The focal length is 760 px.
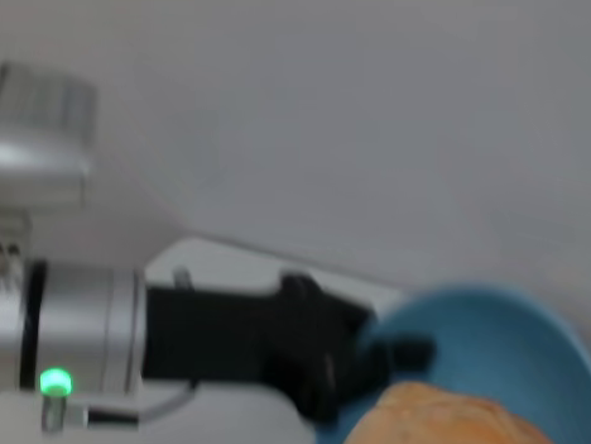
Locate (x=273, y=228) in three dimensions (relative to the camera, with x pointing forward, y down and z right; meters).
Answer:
(0.720, 0.006, -0.021)

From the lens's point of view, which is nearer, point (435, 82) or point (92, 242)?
point (435, 82)

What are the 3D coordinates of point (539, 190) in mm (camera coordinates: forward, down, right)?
(480, -20, 152)

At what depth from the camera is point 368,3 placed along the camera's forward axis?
1.528ft

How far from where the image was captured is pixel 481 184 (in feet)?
1.67

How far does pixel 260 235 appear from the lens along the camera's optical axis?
74.4 centimetres

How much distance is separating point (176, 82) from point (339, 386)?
36.4 cm

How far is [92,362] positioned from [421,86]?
263 mm

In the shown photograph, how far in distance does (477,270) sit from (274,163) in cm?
19.0

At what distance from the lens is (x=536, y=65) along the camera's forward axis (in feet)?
1.38

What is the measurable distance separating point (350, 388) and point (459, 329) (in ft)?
0.25

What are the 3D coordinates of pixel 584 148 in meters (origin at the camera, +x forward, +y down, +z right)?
(0.438, -0.041, 0.163)

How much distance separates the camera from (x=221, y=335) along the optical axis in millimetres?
372

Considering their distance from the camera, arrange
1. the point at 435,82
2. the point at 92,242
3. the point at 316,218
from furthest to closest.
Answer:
the point at 92,242, the point at 316,218, the point at 435,82

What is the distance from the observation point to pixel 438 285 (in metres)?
0.61

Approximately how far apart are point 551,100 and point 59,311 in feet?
0.93

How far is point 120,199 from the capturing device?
0.87 meters

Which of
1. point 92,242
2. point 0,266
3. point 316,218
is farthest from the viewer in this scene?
point 92,242

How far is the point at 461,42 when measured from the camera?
44.1 cm

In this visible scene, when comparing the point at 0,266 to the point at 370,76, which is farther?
the point at 370,76

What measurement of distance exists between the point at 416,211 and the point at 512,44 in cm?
17.7

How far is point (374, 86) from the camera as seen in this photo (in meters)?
0.51
